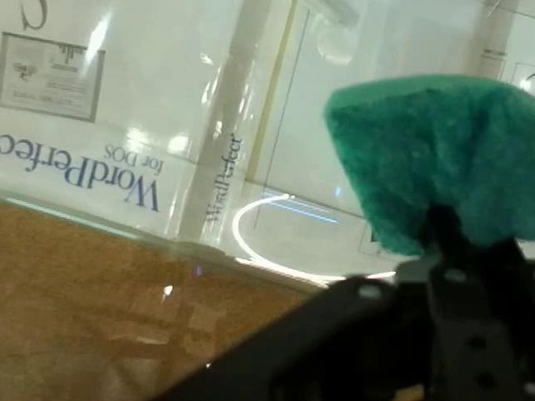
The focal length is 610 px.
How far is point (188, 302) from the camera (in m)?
0.367
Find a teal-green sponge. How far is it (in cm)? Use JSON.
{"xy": [480, 146], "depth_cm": 15.3}
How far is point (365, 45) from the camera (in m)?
0.352
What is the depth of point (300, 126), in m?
0.354
